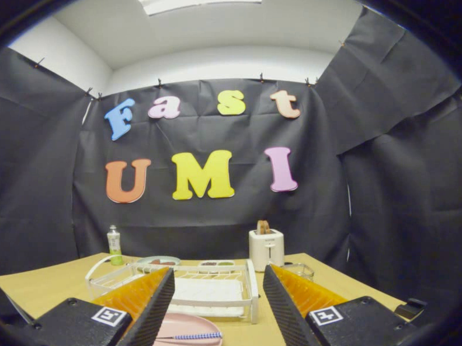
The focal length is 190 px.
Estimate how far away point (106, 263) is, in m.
0.70
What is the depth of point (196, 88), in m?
1.12
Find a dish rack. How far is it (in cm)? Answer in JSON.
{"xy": [215, 284], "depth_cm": 50.0}
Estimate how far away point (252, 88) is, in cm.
114.1
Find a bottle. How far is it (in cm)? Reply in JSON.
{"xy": [114, 246], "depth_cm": 70.1}
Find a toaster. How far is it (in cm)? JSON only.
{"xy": [266, 248], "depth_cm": 64.7}
